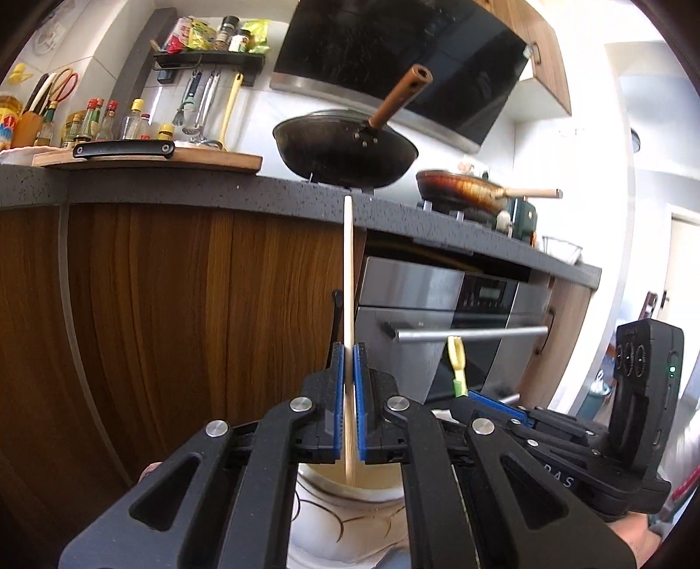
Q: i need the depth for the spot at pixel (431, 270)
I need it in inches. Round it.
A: 17
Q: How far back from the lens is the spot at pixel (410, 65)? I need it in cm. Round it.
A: 68
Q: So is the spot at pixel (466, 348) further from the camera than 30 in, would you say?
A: no
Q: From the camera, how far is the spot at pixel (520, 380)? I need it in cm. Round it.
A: 67
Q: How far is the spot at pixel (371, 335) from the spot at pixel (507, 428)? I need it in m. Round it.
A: 0.31
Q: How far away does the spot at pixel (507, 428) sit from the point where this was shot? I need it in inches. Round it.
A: 5
